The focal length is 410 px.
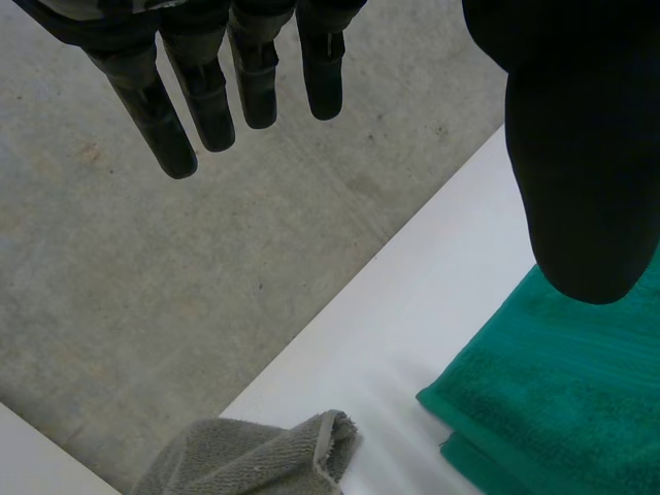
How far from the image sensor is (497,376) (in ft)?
0.896

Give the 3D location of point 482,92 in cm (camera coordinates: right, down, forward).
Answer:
(28.2, -29.7, 75.2)

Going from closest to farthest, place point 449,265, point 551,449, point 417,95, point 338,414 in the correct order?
1. point 551,449
2. point 338,414
3. point 449,265
4. point 417,95

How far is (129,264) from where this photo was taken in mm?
596

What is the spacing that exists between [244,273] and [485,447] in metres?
0.469

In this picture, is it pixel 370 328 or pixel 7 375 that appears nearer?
pixel 370 328

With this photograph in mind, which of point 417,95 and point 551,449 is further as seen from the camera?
point 417,95

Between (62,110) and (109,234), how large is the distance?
184 millimetres

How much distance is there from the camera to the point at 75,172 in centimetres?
57.2

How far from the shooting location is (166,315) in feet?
2.010

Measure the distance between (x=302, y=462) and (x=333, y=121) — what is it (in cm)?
52.9

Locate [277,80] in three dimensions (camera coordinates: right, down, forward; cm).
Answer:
(-8.5, -27.3, 64.7)

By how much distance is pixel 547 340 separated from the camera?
27.2 cm

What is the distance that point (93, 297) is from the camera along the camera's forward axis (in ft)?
1.916

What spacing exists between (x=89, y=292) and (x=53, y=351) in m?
0.095

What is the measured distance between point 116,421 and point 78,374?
8.8 centimetres

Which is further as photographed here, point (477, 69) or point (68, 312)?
point (477, 69)

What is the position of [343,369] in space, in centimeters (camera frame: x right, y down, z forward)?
(1.4, 13.0, 44.5)

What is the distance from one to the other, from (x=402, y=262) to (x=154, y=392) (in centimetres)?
42.2

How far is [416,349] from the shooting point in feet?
1.223

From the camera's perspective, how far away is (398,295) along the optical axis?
0.493 m

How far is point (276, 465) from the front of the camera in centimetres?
30.6

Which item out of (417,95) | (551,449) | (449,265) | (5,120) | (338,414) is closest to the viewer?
(551,449)
